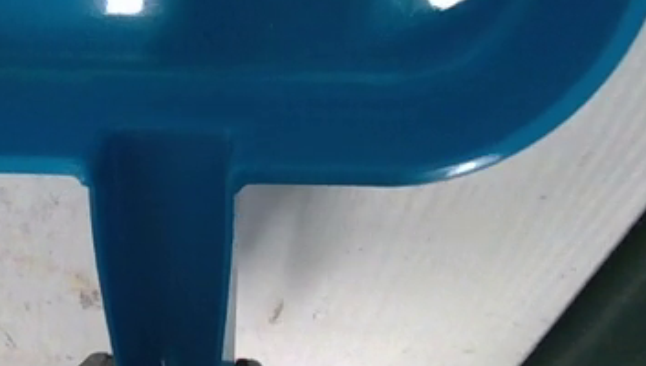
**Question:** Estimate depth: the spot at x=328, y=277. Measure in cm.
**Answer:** The spot at x=328, y=277 sits about 16.8 cm away.

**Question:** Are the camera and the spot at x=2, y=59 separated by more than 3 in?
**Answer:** yep

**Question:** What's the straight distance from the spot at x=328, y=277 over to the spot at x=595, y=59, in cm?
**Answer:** Roughly 8.0 cm in a straight line.

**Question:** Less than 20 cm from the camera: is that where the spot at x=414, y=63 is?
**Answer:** yep

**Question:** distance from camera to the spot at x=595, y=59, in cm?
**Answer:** Approximately 10.3 cm.

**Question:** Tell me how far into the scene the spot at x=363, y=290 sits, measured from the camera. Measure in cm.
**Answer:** Its depth is about 17.0 cm.

